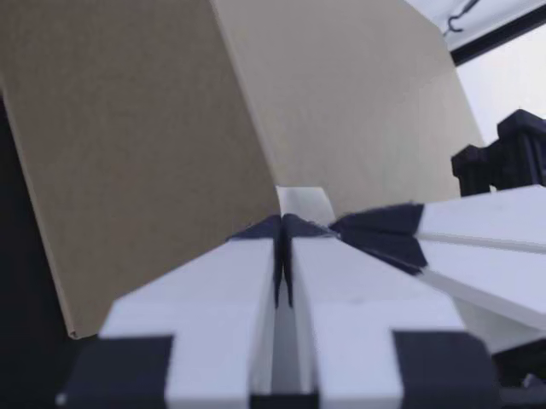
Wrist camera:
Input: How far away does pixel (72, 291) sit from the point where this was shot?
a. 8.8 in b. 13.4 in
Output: a
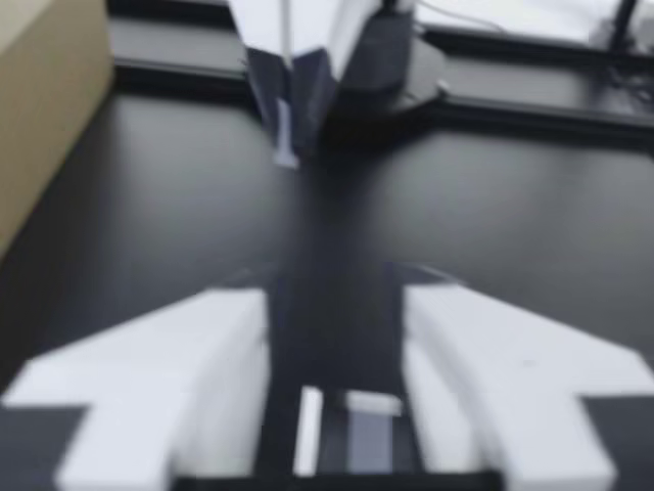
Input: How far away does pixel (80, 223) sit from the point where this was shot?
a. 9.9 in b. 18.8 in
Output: b
